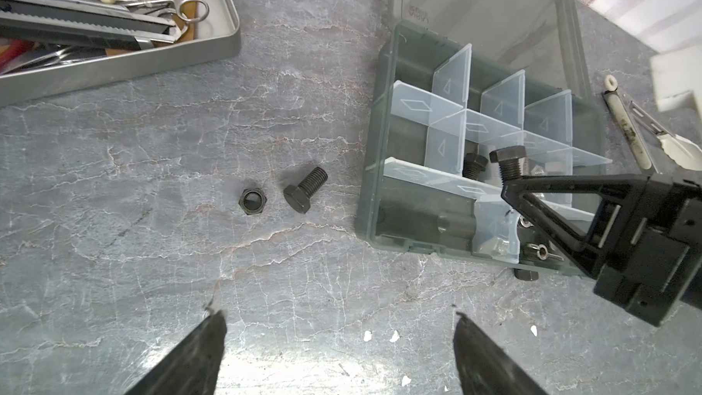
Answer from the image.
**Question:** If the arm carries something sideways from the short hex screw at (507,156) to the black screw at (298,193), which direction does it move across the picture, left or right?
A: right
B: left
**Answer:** B

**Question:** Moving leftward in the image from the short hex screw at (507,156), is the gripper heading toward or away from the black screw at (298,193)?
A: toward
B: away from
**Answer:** A

